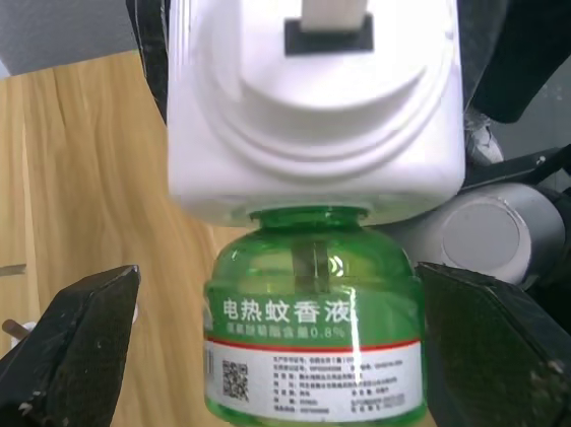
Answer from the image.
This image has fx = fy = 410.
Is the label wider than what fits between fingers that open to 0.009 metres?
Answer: Yes.
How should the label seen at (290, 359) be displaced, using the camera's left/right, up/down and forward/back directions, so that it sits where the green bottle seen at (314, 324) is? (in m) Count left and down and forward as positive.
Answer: -0.004, -0.006, 0.000
